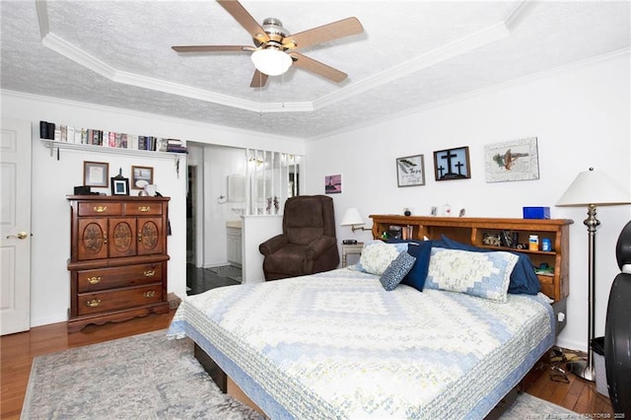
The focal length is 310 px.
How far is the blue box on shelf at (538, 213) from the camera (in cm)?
270.9
